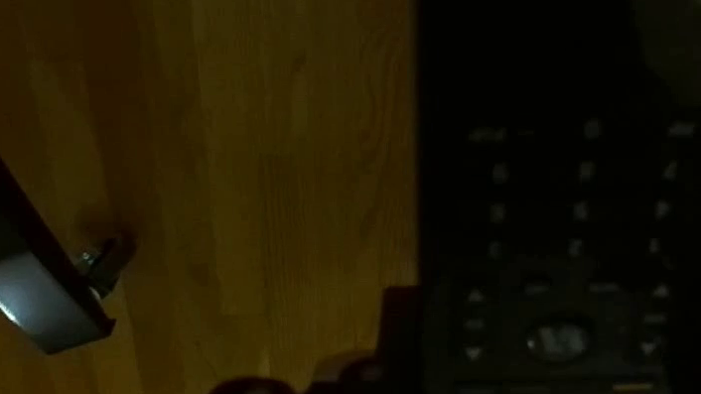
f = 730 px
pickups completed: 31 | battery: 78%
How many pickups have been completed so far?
31 pickups
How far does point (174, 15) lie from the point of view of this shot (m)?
It's about 0.752 m away.
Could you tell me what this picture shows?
It is a dim, blurry close-up of a black remote control with rows of buttons over a wooden surface, with a shiny dark grey object at the left edge.
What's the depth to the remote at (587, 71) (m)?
That's 0.120 m.
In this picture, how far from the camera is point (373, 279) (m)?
Close to 0.893 m.
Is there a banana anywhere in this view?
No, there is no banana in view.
